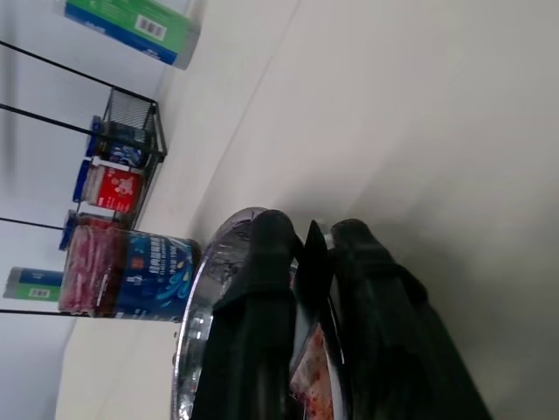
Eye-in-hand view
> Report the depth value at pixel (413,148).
113 mm or so.
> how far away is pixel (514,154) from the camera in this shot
Pixel (514,154) sits about 88 mm away.
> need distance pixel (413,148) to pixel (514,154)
It comes to 30 mm.
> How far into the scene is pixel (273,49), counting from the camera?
About 227 mm.
